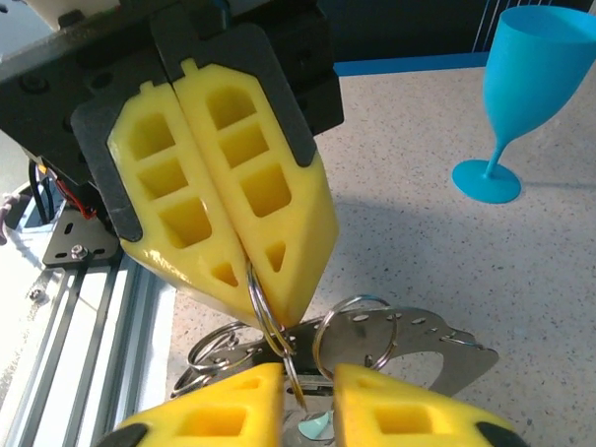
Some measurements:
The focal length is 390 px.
Question: Gripper-frame vertical error to the blue goblet at (538, 89), in millimetres? Tell me briefly.
Answer: 45 mm up in the tool frame.

Question: Where's the blue goblet at (538, 89) relative to the claw, left or right? Tell me briefly.
Answer: Right, that's it.

Question: Along the approach direction, how far is the blue goblet at (538, 89) past the fingertips, in millimetres? Tell me briefly.
Answer: Approx. 271 mm.

